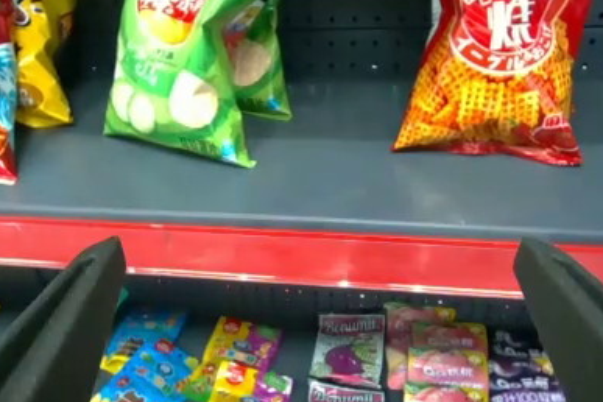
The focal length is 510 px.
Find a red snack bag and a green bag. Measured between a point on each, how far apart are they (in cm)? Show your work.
Red snack bag: pixel (491, 100), depth ≈ 39.7 cm
Green bag: pixel (172, 100), depth ≈ 41.7 cm
Offset across the image ≈ 25.2 cm
Depth offset = 41.7 − 39.7 = 2.0 cm
Straight-line distance = √(offset across the image² + depth offset²) = √(25.2² + 2.0²) = 25.3 cm
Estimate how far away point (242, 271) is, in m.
0.37
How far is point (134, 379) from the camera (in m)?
0.73
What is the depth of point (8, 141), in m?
0.46
